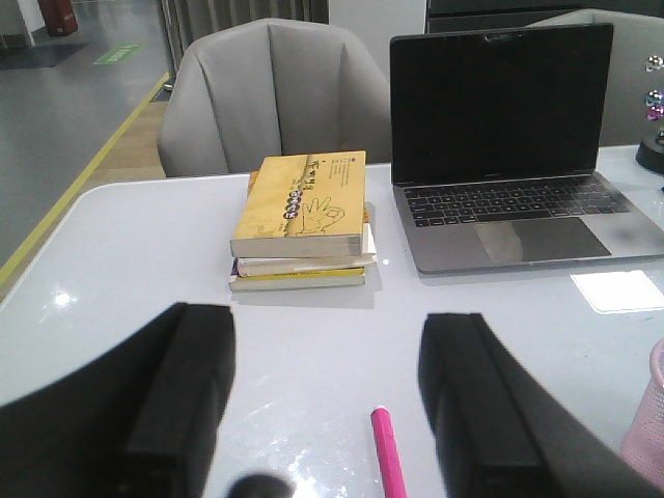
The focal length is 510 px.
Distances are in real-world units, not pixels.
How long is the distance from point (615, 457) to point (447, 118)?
0.686 metres

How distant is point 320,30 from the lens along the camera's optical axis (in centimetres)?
105.0

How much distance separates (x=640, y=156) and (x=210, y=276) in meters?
0.668

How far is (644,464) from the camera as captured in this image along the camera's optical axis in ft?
1.173

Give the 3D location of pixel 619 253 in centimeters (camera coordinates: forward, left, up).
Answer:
(58.6, -32.8, -3.2)

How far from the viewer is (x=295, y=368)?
1.572 ft

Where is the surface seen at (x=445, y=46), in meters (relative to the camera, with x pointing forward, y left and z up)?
(0.681, -0.150, 0.239)

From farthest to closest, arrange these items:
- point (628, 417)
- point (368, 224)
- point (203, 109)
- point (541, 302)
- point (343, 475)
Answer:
point (203, 109), point (368, 224), point (541, 302), point (628, 417), point (343, 475)

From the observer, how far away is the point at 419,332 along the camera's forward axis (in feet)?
1.672

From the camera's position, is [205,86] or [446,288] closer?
[446,288]

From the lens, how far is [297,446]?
16.19 inches

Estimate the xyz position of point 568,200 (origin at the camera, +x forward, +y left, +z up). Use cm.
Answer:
(68.9, -31.6, 3.4)

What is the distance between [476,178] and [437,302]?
0.275 m

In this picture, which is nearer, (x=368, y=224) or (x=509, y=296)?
(x=509, y=296)

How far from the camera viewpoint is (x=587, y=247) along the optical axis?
1.962 ft

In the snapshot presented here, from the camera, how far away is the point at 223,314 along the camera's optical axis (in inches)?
4.25

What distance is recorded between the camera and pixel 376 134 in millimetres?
1019

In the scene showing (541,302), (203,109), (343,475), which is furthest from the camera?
(203,109)

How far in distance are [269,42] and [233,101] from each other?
14.2cm

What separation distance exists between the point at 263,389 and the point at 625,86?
90.8 cm

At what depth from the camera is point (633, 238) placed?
2.000ft

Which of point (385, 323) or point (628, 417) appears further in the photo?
point (385, 323)

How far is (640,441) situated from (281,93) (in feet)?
2.925
